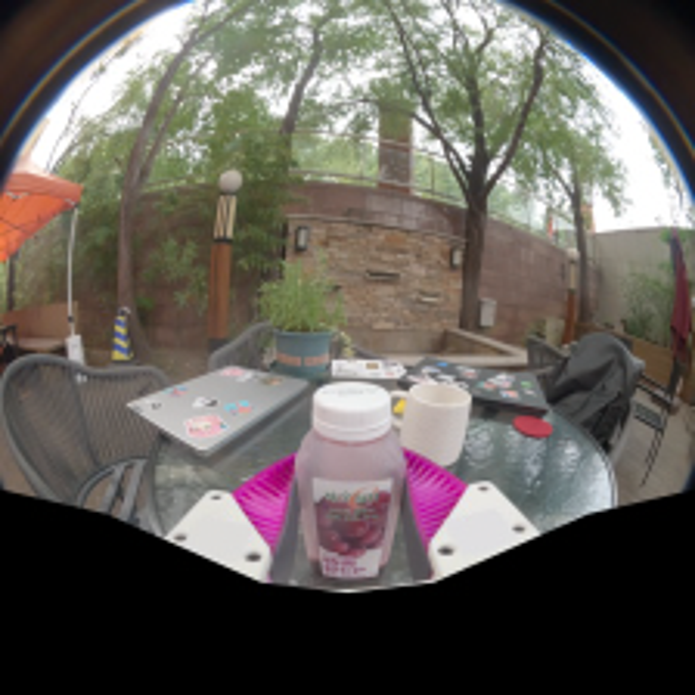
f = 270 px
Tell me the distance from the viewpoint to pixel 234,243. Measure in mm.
2538
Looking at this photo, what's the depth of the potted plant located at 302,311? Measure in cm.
62.2
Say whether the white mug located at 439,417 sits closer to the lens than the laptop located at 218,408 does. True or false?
True.
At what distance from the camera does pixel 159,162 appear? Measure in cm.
211.1
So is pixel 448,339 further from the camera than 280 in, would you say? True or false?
False.
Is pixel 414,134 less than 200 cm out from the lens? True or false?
False.
